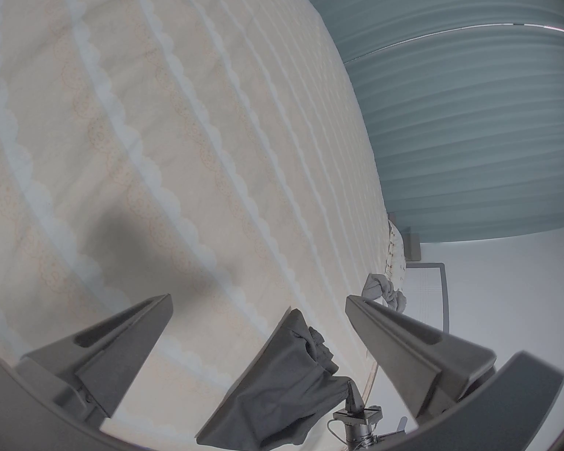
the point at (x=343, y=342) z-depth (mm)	475
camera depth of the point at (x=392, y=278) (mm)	1057
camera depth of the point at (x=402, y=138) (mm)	1251
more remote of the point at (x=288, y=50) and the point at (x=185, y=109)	point at (x=288, y=50)
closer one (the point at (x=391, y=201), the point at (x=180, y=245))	point at (x=180, y=245)
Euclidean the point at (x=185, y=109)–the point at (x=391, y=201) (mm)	1836
